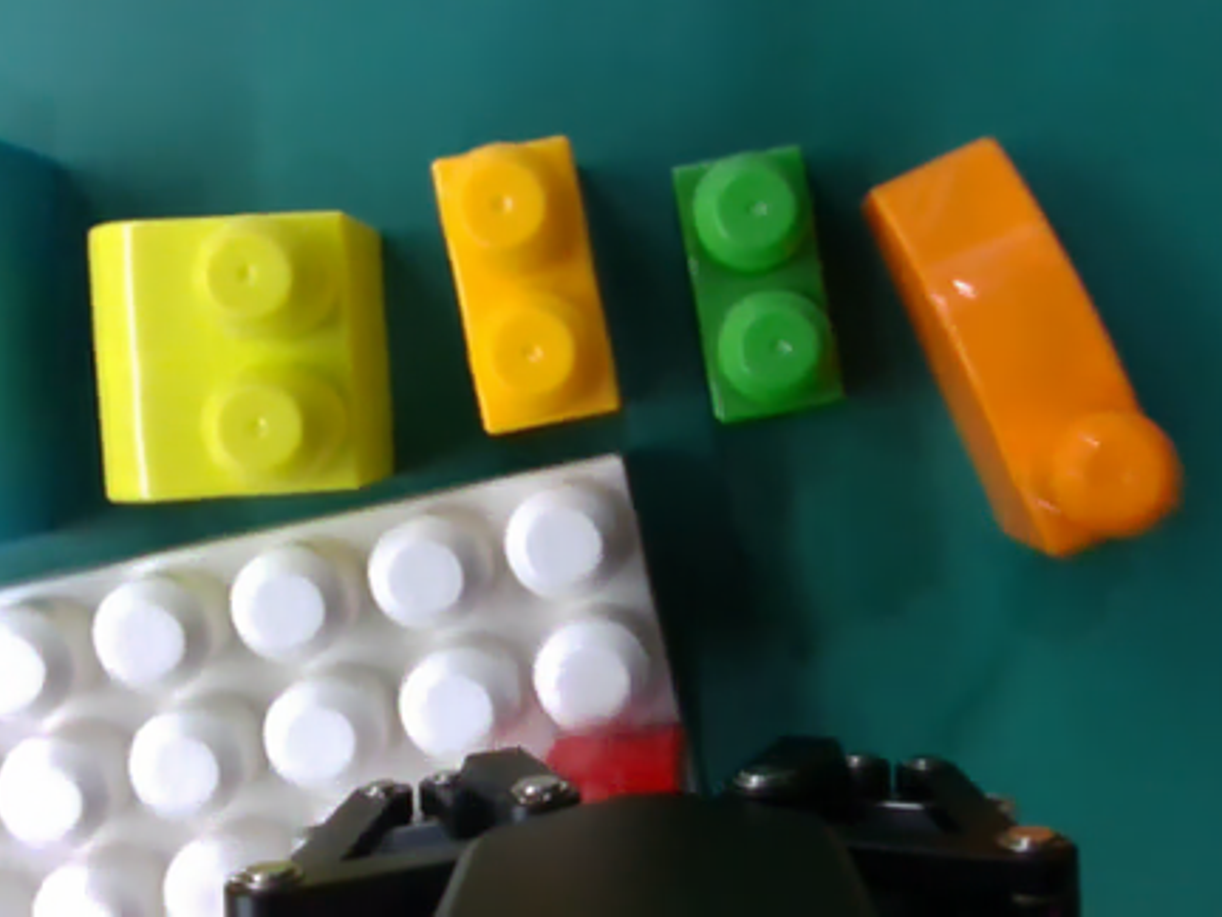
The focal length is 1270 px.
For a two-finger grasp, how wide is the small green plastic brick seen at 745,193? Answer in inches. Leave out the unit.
1.2

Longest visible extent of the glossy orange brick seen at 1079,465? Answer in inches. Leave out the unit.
3.8

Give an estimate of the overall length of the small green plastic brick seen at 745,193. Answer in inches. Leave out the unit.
2.3

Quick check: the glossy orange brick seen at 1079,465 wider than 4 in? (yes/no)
no

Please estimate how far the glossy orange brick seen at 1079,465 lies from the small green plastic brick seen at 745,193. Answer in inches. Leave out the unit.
3.7

